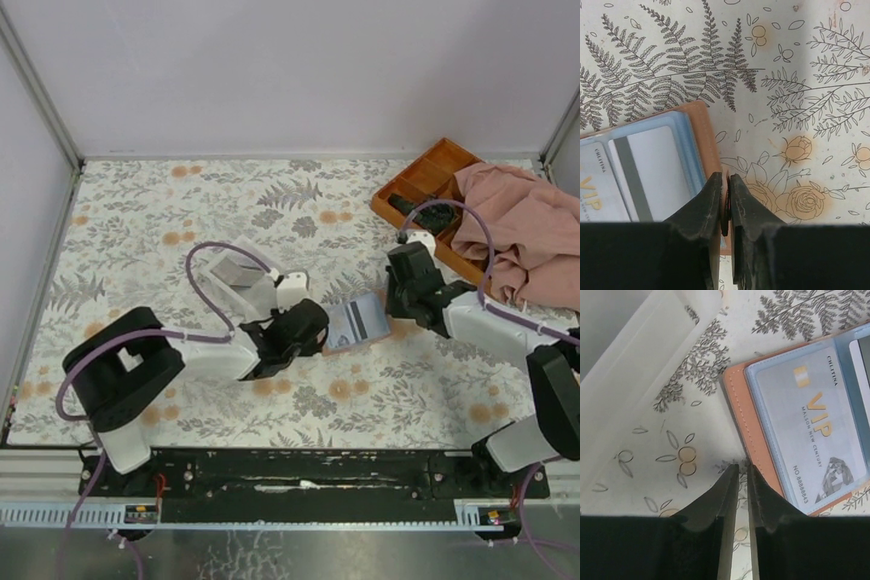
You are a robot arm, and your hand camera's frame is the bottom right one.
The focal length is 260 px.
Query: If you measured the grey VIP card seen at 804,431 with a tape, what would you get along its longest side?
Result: Maybe 93mm.
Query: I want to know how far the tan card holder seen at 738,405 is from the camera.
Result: Looks like 142mm.
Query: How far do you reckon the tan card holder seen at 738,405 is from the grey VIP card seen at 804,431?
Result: ~41mm
